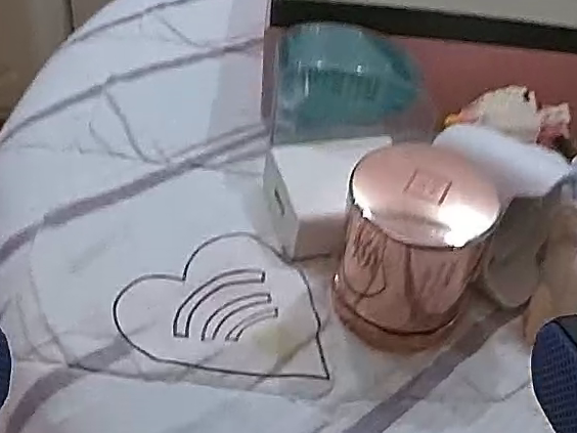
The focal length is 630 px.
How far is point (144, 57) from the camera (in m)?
0.32
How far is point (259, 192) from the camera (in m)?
0.24
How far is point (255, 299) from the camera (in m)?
0.20
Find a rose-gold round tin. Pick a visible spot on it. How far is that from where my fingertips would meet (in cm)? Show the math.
Where the fingertips would meet: at (264, 303), depth ≈ 13.1 cm
Rose-gold round tin: at (425, 211), depth ≈ 17.2 cm
Forward = object depth - fingertip depth = 17.2 - 13.1 = 4.1 cm
Right of the fingertips ≈ 4.5 cm
Down from the fingertips ≈ -1.5 cm
Straight-line distance = √(forward² + right² + down²) = √(4.1² + 4.5² + (-1.5)²) = 6.3 cm
